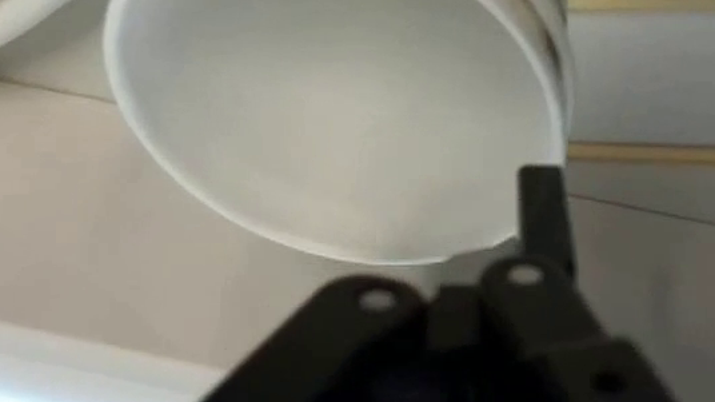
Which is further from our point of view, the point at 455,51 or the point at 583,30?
the point at 583,30

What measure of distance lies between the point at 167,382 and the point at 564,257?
21.6cm

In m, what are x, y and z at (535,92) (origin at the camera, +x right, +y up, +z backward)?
(0.032, 0.019, -0.173)

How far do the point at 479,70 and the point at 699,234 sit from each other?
200 millimetres

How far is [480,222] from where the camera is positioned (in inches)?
7.73

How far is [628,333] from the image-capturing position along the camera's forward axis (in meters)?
0.334

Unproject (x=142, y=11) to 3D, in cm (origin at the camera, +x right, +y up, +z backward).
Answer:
(-3.8, 3.4, -18.1)

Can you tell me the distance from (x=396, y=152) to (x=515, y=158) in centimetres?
3.3

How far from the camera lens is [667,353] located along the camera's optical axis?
12.96 inches

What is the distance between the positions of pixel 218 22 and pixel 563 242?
91 millimetres

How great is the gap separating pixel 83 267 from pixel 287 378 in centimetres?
25.0

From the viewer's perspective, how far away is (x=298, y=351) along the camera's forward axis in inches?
4.40

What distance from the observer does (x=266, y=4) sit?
0.647ft

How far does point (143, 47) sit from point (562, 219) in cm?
9.0

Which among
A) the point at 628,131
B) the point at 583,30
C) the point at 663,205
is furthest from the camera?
the point at 663,205

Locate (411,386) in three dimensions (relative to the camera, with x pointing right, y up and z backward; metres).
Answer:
(0.007, -0.022, -0.117)

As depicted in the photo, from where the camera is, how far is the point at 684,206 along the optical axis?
35.4cm

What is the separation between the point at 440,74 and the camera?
199 mm

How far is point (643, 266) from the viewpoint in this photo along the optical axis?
35.0 centimetres

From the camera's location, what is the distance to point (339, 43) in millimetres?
207

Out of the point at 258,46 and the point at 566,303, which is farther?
the point at 258,46

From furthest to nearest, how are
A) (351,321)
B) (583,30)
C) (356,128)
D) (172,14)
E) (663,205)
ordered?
1. (663,205)
2. (583,30)
3. (356,128)
4. (172,14)
5. (351,321)

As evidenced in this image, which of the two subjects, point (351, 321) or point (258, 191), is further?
point (258, 191)
